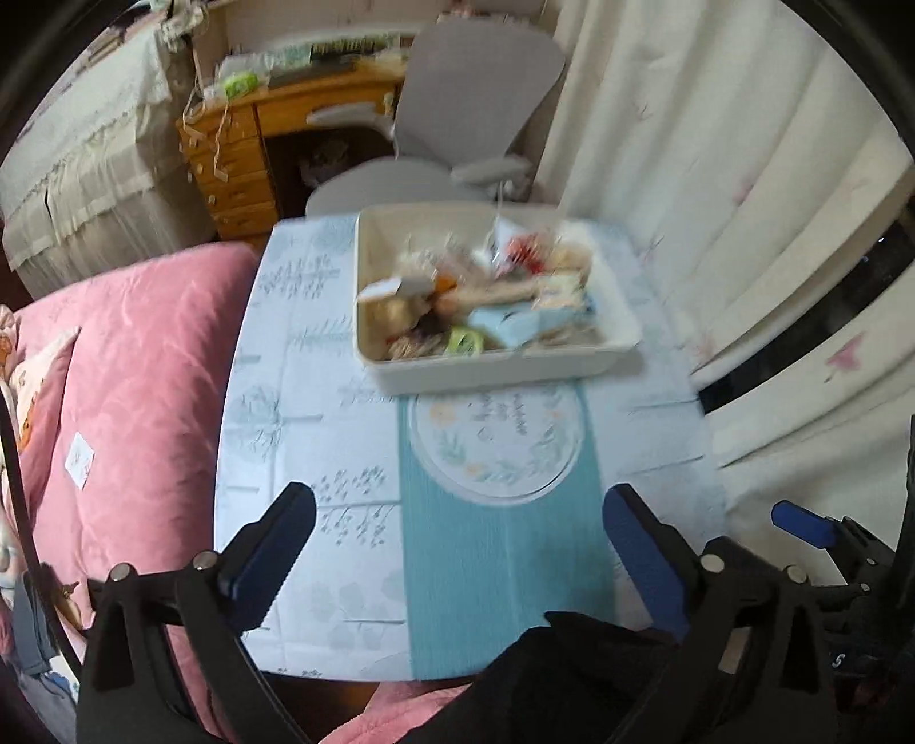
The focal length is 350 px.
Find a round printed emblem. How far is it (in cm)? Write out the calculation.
Position in the image: (498, 441)
Endpoints: (492, 392), (502, 504)
Apparent size = √((502 − 492)² + (504 − 392)²) = 112 px
Real size ≈ 12.9 cm
Depth = focal length × real size ÷ apparent size = 350 × 12.9 ÷ 112 = 40.3 cm
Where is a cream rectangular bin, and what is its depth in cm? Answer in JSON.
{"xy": [504, 369], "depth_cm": 36.8}
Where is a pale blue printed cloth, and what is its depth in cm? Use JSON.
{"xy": [321, 412], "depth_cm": 38.2}
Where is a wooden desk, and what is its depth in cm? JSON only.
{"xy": [241, 149], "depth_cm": 87.8}
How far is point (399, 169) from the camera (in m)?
0.907
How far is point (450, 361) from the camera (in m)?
0.328
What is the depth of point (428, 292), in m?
0.383
